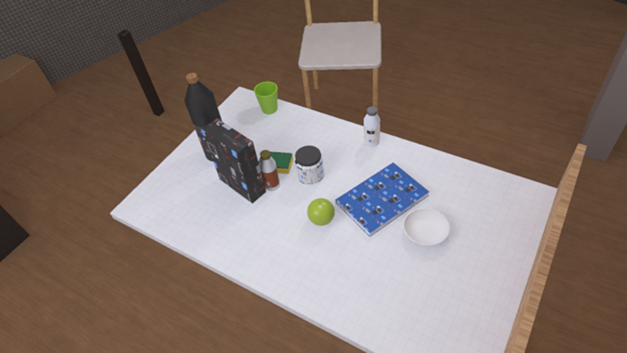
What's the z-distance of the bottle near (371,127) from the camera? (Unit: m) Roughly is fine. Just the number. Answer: 1.4
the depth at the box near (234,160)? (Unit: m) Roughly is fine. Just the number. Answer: 1.3
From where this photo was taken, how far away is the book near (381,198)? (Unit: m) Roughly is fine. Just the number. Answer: 1.3
